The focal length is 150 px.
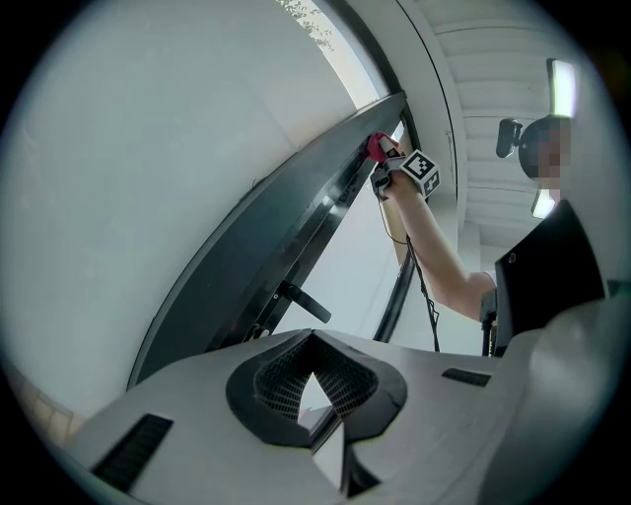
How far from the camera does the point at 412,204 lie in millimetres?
309

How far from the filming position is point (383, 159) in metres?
0.363

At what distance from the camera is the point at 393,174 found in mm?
326

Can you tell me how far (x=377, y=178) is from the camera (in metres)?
0.346

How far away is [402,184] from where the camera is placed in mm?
322

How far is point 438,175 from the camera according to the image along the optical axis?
0.864ft

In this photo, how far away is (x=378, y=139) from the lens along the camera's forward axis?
1.170ft

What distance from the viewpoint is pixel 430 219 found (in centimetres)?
29.4

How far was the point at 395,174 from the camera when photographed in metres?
0.323
